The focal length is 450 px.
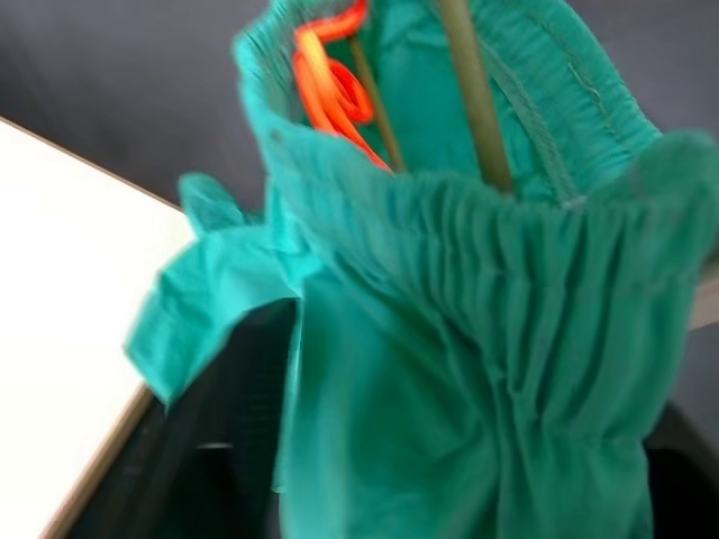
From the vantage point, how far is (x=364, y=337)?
0.09 meters

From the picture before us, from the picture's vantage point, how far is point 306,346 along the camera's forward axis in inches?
3.67

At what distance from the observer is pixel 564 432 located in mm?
66

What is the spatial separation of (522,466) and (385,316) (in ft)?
0.12

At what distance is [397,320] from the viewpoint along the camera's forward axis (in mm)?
88

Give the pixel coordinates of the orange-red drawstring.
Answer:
(331, 67)

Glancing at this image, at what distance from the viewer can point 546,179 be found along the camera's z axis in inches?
5.84

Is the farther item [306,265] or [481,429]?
[306,265]

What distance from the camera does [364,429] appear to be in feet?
0.28

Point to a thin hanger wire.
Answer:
[478, 101]

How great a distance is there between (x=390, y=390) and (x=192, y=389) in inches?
1.45

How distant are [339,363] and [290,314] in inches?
0.57

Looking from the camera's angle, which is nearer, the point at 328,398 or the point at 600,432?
the point at 600,432

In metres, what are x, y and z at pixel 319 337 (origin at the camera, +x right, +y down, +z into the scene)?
(-0.008, 0.014, 0.094)

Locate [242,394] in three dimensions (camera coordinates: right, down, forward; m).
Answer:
(-0.018, 0.019, 0.069)

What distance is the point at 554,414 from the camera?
0.07 meters

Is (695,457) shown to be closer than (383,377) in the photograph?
Yes

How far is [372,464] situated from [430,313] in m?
0.03

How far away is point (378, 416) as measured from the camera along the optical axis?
0.280 ft
